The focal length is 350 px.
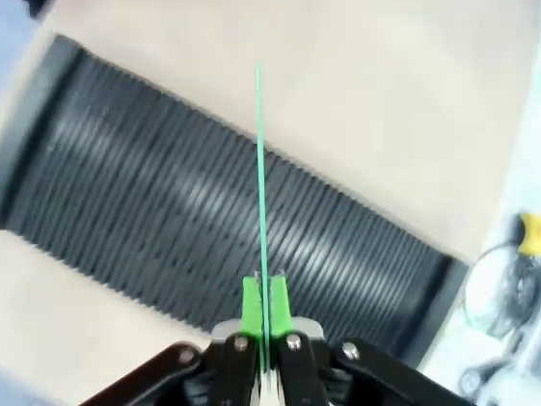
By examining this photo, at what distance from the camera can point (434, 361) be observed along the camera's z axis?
1.800 feet

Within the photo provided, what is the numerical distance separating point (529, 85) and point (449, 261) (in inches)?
13.09

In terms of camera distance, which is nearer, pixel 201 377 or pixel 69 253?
pixel 201 377

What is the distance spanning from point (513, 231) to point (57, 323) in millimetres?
790

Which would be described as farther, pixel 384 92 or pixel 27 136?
pixel 384 92

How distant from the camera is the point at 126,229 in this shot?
0.286 m

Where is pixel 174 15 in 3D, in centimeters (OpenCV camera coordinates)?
(-9.4, -18.3, 30.0)

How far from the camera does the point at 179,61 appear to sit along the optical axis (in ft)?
1.003

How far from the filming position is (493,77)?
395 mm

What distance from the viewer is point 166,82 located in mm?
305

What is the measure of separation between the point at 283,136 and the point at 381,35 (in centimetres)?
17.0

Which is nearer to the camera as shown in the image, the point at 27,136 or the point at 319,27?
the point at 27,136

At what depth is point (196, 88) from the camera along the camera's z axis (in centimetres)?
31.1

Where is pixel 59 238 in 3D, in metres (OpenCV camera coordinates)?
(-0.188, 0.032, 0.271)

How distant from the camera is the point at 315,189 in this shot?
0.322 meters

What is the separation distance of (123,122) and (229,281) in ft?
0.552

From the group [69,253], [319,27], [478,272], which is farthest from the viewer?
[478,272]

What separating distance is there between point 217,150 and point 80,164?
0.122 metres

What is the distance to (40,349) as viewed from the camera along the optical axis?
28.2cm

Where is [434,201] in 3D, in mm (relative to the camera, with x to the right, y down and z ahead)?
(193, -2, 380)

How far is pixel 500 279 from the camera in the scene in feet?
1.996

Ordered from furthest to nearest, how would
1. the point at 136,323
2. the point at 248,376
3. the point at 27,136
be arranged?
the point at 136,323 → the point at 27,136 → the point at 248,376

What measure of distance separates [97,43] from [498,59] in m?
0.508
